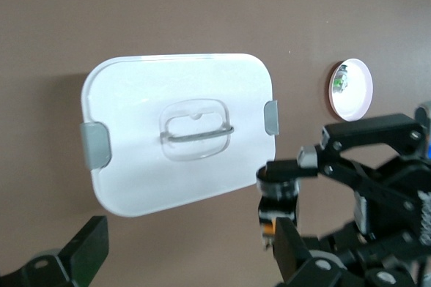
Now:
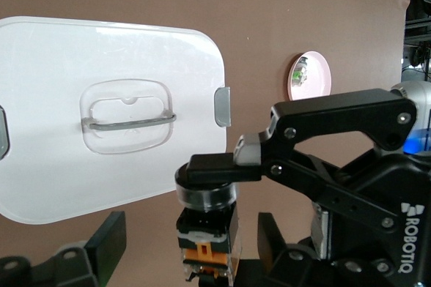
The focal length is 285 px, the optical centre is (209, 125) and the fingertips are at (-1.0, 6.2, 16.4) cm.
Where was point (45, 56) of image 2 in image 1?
[134, 85]
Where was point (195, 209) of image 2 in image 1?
[270, 198]
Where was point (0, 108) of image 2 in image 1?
[105, 128]
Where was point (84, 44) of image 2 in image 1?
[161, 74]
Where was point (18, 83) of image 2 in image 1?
[117, 108]
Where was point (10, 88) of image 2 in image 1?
[111, 112]
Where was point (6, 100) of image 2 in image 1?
[109, 121]
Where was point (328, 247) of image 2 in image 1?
[367, 223]
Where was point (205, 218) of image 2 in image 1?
[278, 205]
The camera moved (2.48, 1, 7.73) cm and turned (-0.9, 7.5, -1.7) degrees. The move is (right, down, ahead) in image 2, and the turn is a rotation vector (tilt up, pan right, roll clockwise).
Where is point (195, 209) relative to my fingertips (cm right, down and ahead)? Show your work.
Match in image 1: (270, 198)
Lens distortion: small
With the camera's turn undone = (270, 198) rotated by (0.9, -7.5, 1.7) degrees = (230, 193)
Shift in x = 230 - 195 = 35 px
Pixels from centre = 230 - 209 = 21 px
Depth = (focal length * move right - pixels from centre * move ahead) / shift = (285 * 2.48 - 21 * 7.73) / 35 = (706.8 - 162.33) / 35 = 544.47 / 35 = 15.6 cm
Right of the camera = (x - centre x) * depth / focal length = (195 - 209) * 15.6 / 285 = -0.8 cm
Down from the camera = (y - centre y) * depth / focal length = (209 - 125) * 15.6 / 285 = 4.6 cm
Offset = (right, down, depth) - fingertips = (-0.8, 4.6, 15.6) - (-1.0, 6.2, 16.4) = (0.2, -1.6, -0.8) cm
Between the fingers? maybe
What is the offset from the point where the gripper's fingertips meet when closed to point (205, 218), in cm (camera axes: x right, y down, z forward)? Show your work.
Match in image 1: (278, 205)
Lens distortion: small
With the camera's turn undone = (278, 205) rotated by (0.9, -7.5, 1.7) degrees = (237, 200)
Shift in x = 237 - 205 = 32 px
Pixels from centre = 237 - 209 = 28 px
Depth = (focal length * move right - pixels from centre * move ahead) / shift = (285 * 2.48 - 28 * 7.73) / 32 = (706.8 - 216.44) / 32 = 490.36 / 32 = 15.3 cm
Right of the camera = (x - centre x) * depth / focal length = (205 - 209) * 15.3 / 285 = -0.2 cm
Down from the camera = (y - centre y) * depth / focal length = (218 - 125) * 15.3 / 285 = 5.0 cm
Offset = (right, down, depth) - fingertips = (-0.2, 5.0, 15.3) - (-1.0, 6.2, 16.4) = (0.8, -1.2, -1.1) cm
Between the fingers? maybe
